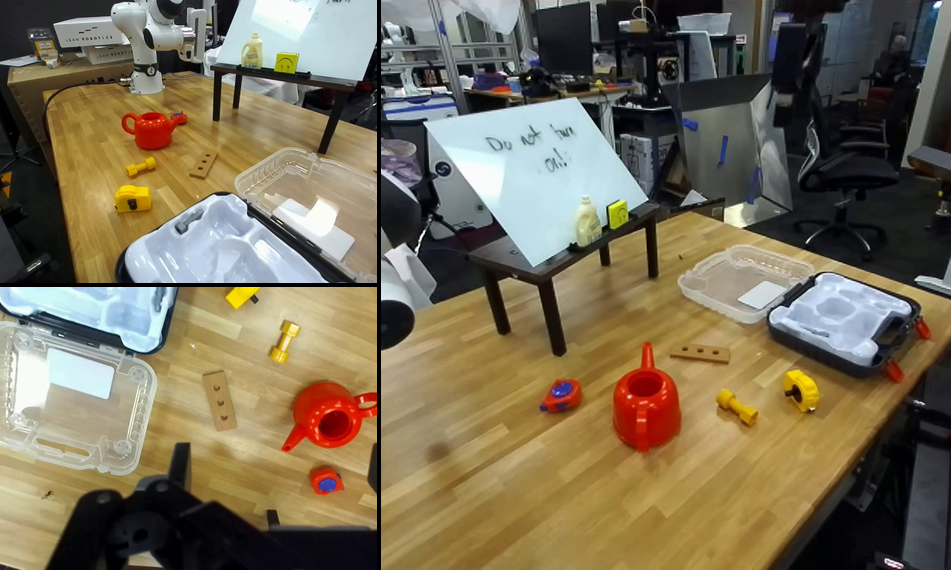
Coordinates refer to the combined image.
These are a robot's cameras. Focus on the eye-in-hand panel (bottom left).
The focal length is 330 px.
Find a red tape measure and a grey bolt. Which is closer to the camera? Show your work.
Red tape measure: pixel (325, 481), depth ≈ 63.2 cm
Grey bolt: pixel (159, 292), depth ≈ 50.8 cm
Depths: 50.8 < 63.2
Closer: grey bolt
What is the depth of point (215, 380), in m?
0.599
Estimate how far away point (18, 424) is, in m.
0.656
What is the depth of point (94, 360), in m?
0.599
